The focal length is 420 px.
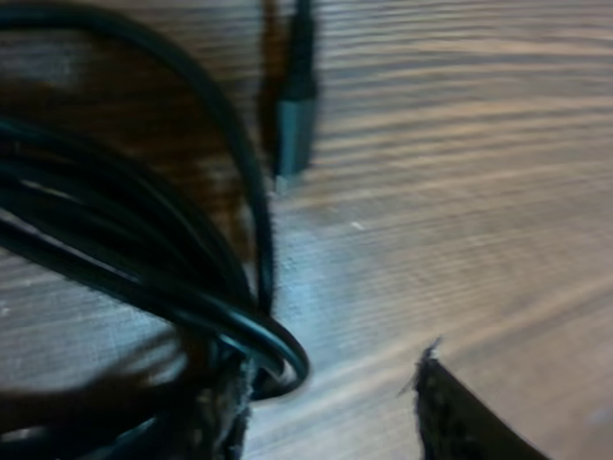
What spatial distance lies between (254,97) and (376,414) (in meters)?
0.13

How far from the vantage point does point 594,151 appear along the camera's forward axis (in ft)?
0.44

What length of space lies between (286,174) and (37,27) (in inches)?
2.29

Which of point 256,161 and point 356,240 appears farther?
point 356,240

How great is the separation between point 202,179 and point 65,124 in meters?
0.03

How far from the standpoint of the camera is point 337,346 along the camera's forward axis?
0.14m

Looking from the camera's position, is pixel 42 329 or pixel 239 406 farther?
pixel 42 329

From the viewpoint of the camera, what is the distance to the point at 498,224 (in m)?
0.14

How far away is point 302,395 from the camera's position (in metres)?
0.15

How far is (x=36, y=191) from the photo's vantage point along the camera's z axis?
92mm

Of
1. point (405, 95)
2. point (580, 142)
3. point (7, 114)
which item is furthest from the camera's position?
point (580, 142)

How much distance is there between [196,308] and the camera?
0.334 ft

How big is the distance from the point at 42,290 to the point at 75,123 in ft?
0.14

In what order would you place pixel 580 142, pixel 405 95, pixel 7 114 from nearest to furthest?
1. pixel 7 114
2. pixel 405 95
3. pixel 580 142

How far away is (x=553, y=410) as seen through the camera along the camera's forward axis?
19.7 centimetres

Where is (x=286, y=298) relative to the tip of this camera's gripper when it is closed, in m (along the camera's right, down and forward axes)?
(-0.012, -0.013, 0.032)

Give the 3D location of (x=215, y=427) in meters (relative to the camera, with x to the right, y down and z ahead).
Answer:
(-0.016, 0.034, 0.073)

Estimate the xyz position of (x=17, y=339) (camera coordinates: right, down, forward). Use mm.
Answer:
(-74, 28, 111)

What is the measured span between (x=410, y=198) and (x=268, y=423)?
0.306 ft

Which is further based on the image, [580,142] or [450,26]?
[580,142]

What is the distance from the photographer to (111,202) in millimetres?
96

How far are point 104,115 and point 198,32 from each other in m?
0.03

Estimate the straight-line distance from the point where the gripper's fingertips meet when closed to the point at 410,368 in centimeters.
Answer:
7.2

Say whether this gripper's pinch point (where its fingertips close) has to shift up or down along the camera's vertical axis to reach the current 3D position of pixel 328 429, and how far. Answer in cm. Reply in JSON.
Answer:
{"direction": "down", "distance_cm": 4.3}

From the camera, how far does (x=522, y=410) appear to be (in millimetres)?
190

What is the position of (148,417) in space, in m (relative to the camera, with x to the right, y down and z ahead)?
(-0.049, 0.059, 0.133)

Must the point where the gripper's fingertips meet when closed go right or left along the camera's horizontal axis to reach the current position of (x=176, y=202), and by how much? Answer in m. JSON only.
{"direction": "left", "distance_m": 0.036}
